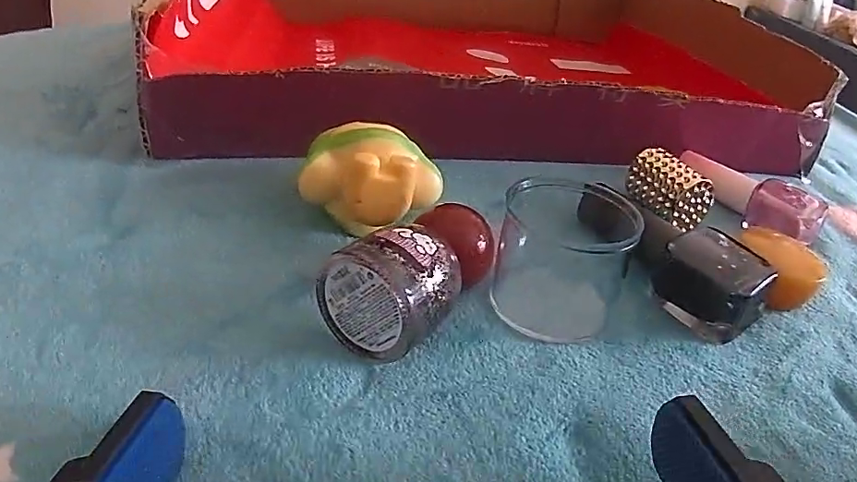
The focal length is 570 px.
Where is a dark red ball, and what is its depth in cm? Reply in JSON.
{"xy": [457, 224], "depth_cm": 16.3}
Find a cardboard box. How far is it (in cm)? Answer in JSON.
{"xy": [488, 16], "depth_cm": 46.2}
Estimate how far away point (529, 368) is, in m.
0.143
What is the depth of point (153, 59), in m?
0.202
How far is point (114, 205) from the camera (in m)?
0.189
